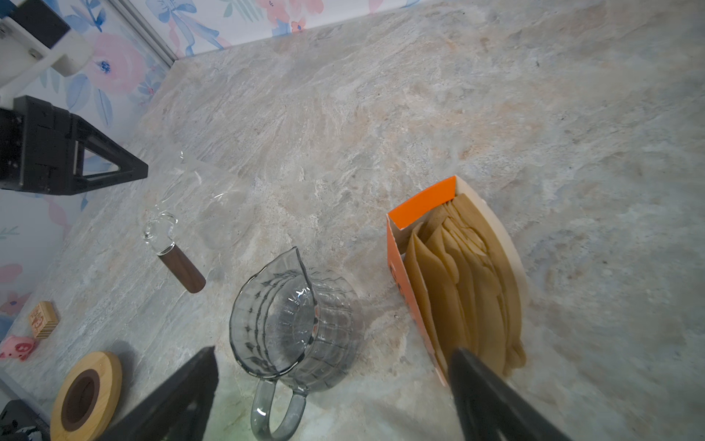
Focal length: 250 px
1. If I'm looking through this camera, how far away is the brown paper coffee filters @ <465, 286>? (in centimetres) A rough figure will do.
roughly 17 cm
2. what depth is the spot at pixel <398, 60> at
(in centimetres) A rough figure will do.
roughly 39 cm
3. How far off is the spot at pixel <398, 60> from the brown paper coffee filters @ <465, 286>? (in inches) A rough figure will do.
roughly 14 in
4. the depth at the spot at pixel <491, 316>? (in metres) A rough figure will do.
roughly 0.17 m
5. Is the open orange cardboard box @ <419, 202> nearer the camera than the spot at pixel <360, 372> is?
yep
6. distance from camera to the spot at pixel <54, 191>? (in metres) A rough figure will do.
roughly 0.20 m
